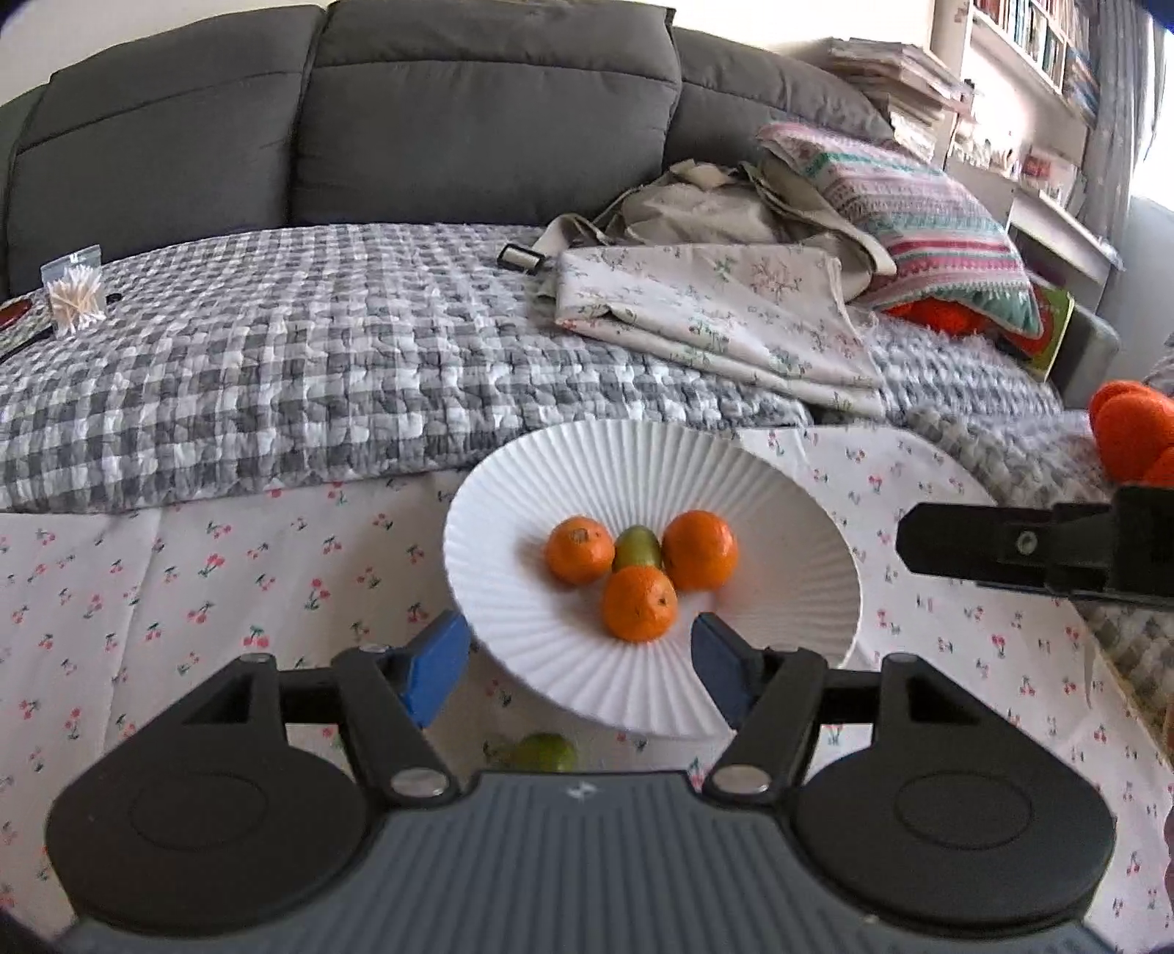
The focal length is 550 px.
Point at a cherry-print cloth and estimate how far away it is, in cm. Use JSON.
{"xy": [116, 610], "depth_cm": 22.4}
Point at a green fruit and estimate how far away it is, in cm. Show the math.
Pixel: (637, 548)
Edges: (615, 549), (659, 546)
Size in pixels = sqrt((659 - 615)^2 + (549 - 546)^2) = 44 px
Real size: about 2.3 cm
Depth = focal length * real size / size in pixels = 550 * 2.3 / 44 = 28.8 cm
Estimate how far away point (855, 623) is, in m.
0.234
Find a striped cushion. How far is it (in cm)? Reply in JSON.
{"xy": [952, 253], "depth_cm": 50.9}
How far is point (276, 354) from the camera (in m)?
0.328
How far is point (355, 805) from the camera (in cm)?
5.3
